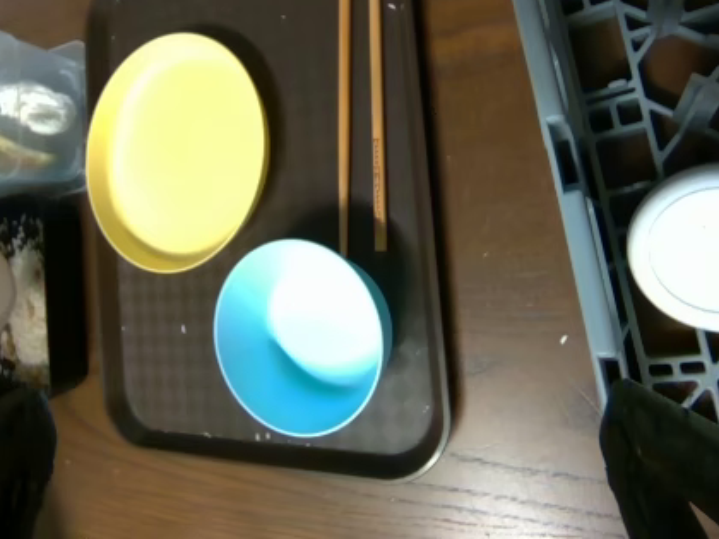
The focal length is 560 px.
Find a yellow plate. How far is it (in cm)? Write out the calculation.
Location: (178, 139)
Edge pixels: (177, 35), (177, 271)
Apparent size = 271 - 35 = 236 px
Real size ≈ 18.3 cm
Depth = focal length · real size / apparent size = 560 · 18.3 / 236 = 43.4 cm
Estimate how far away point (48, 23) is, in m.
0.54
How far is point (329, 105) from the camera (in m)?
0.38
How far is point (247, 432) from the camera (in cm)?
40.7
